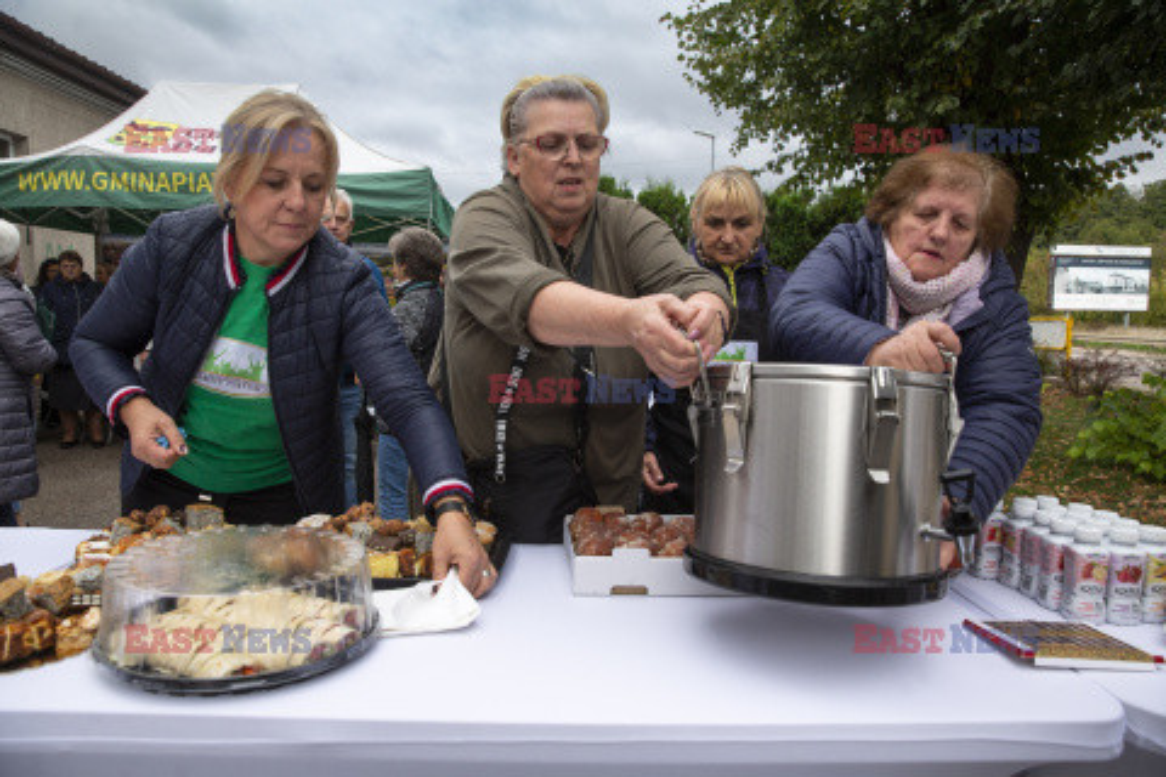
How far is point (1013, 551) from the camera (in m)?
1.61
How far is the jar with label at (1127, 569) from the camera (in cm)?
139.5
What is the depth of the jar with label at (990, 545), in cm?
165.5
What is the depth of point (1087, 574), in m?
1.40
